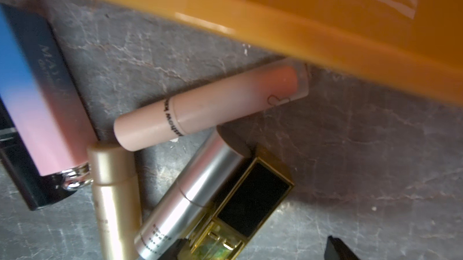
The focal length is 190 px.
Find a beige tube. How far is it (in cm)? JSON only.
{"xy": [237, 96], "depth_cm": 8.8}
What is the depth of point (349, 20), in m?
0.09
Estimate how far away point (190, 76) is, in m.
0.10
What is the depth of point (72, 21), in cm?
9.6
